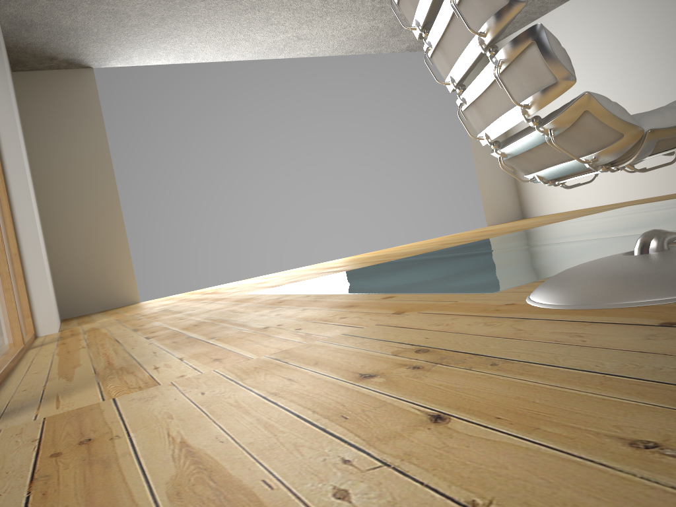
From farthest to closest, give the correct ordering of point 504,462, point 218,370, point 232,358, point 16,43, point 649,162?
1. point 649,162
2. point 16,43
3. point 232,358
4. point 218,370
5. point 504,462

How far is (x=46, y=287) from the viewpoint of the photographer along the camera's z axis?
3.75m

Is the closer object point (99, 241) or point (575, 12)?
point (99, 241)

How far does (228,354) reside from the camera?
4.78 feet

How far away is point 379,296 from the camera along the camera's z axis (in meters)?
2.08

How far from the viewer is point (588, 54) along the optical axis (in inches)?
267

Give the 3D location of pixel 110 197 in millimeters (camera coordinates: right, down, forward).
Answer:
(-2311, -388, 5946)

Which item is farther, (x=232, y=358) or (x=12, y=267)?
(x=12, y=267)

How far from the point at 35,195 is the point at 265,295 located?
3274 mm

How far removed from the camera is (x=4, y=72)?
376 cm

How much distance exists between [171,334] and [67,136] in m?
4.38

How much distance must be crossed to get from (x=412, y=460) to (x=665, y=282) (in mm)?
732

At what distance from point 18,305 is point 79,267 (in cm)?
275

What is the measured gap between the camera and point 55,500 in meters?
0.66

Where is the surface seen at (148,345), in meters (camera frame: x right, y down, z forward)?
(-0.65, 0.37, 2.00)

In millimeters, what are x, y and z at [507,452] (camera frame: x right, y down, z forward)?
(157, 200, 541)

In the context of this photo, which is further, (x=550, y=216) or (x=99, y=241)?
(x=550, y=216)

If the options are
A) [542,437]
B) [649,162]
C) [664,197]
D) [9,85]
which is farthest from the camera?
[649,162]

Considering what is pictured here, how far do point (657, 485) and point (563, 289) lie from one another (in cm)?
82

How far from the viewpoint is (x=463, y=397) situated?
2.39 ft

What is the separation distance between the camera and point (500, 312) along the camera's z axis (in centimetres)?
127

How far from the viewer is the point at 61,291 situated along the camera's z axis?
224 inches

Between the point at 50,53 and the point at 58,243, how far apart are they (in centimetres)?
179
